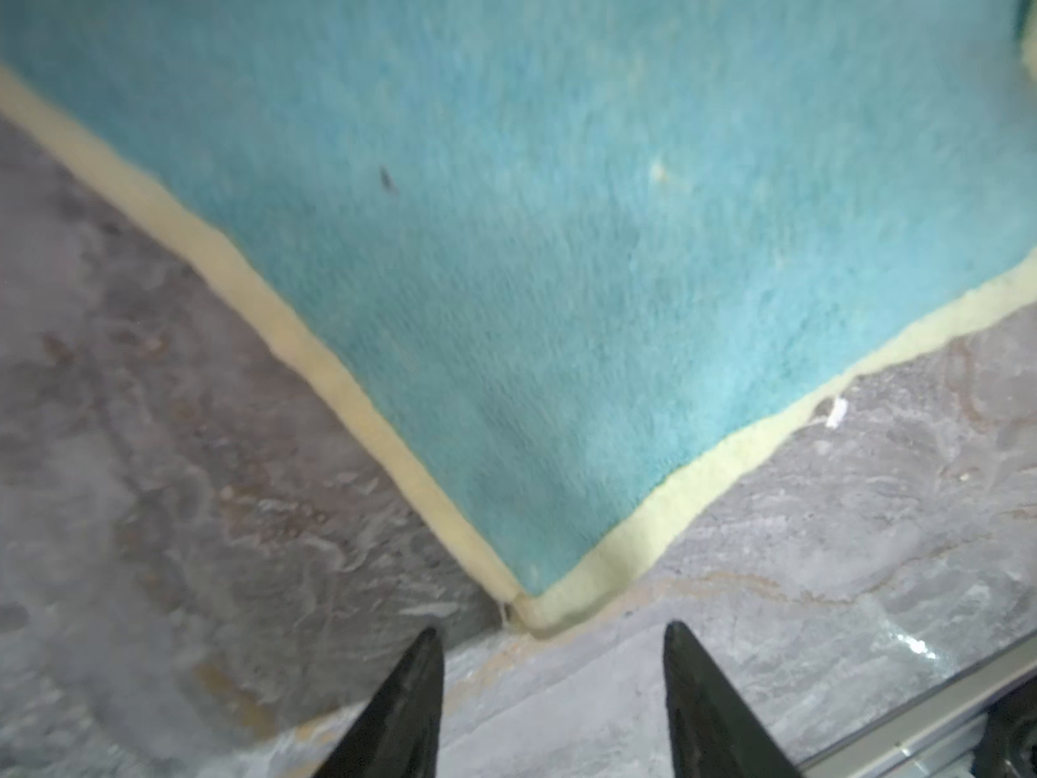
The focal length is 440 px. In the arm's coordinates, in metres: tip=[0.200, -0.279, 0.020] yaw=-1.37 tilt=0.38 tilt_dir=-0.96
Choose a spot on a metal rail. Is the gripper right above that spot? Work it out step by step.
Metal rail: at (1010, 671)
Where the gripper would land: (540, 629)
Error right in the picture ≈ 0.245 m
Error up in the picture ≈ -0.108 m
Picture right, in the arm's axes = (cos(yaw), sin(yaw)) = (cos(-1.37), sin(-1.37)) = (0.199, -0.980)
Picture up, in the arm's axes = (-sin(yaw), cos(yaw)) = (0.980, 0.199)
Move = error right * picture right + error up * picture up = 0.245 * (0.199, -0.980) + (-0.108) * (0.980, 0.199) = (-0.057, -0.262) m
Goal = tip + move = (0.200, -0.279) + (-0.057, -0.262) = (0.143, -0.541) m
Distance to move = sqrt((-0.057)^2 + (-0.262)^2) = 0.268 m
Lined up (within 0.02 m)? 0.268 >= 0.02, so no
